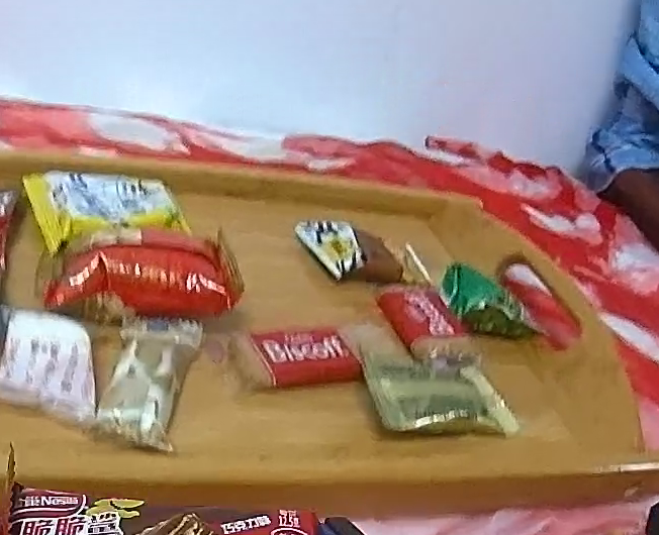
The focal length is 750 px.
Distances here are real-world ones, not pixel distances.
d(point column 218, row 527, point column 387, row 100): 65.2 cm
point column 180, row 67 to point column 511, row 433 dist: 48.1 cm
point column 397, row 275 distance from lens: 40.8 cm
